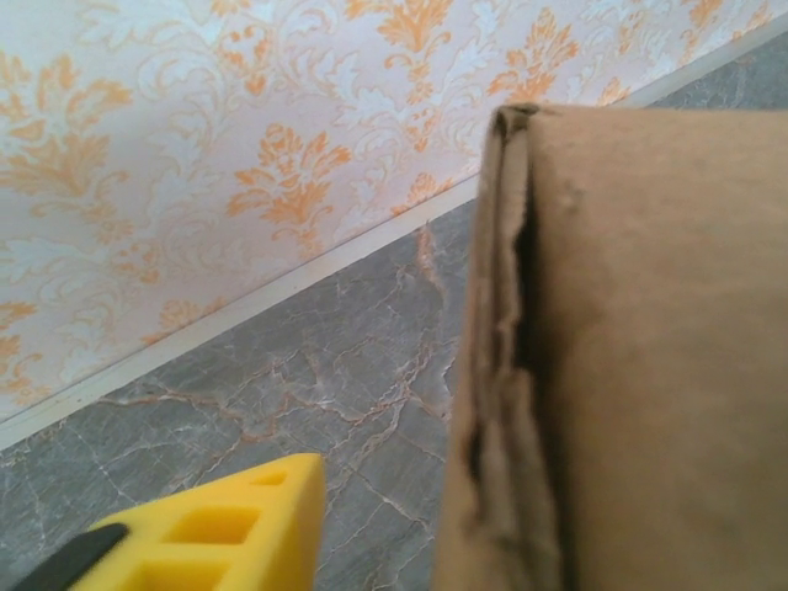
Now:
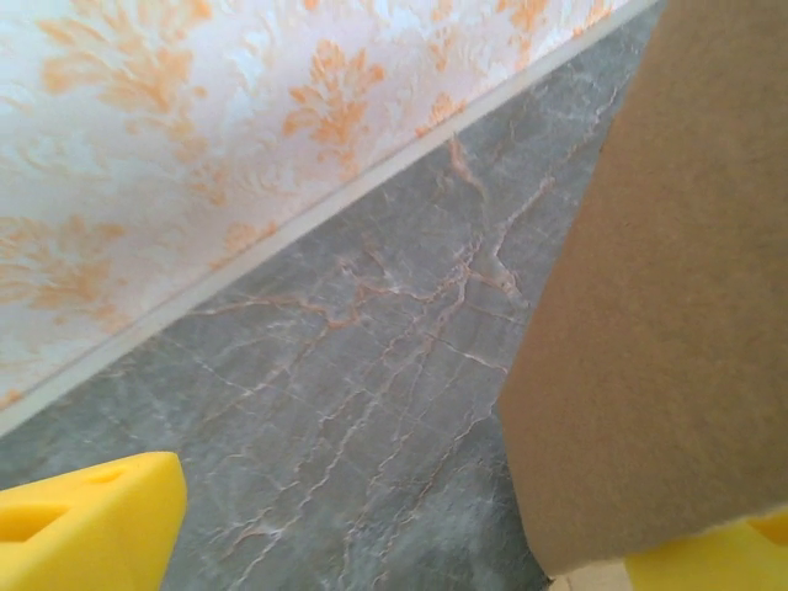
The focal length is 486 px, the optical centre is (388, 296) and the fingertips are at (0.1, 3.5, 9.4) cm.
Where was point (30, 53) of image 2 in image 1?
out of view
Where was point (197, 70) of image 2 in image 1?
[116, 154]
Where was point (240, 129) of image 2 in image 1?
[174, 211]
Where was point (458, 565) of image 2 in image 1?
out of view
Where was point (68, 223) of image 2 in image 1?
out of view
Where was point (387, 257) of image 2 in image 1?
[323, 363]
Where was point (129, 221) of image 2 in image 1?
[41, 299]
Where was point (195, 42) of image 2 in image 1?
[111, 127]
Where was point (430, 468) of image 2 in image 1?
out of view
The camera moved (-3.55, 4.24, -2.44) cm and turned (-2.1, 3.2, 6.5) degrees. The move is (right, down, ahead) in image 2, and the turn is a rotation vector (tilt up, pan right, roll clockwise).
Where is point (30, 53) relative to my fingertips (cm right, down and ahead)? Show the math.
In image 1: out of view, so can't triangulate
Depth by eye ≈ 14.6 cm
Right of the camera ≈ -10.9 cm
Down from the camera ≈ -7.4 cm
From the fingertips = (right, down, depth) - fingertips = (-10.9, -7.4, 14.6) - (0.1, 3.5, 9.4) = (-11.0, -10.9, 5.2) cm
Between the fingers? no
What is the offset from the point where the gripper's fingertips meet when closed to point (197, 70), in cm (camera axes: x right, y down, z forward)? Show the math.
In image 1: (116, 154)
Lens distortion: small
Corrected for the turn = (116, 154) rotated by (2.1, -3.2, -6.5) degrees = (60, 164)
Parallax in x = 60 - 197 = -137 px
Pixels from centre = 60 - 388 = -328 px
Depth = (focal length · move right - pixels from centre · move ahead) / parallax = (486 · (-3.55) - (-328) · (-2.44)) / (-137) = (-1725.3 - 800.32) / (-137) = -2525.62 / (-137) = 18.4 cm
Right of the camera = (x - centre x) · depth / focal length = (197 - 388) · 18.4 / 486 = -7.2 cm
Down from the camera = (y - centre y) · depth / focal length = (70 - 296) · 18.4 / 486 = -8.6 cm
From the fingertips = (right, down, depth) - fingertips = (-7.2, -8.6, 18.4) - (0.1, 3.5, 9.4) = (-7.3, -12.1, 9.0) cm
Between the fingers? no
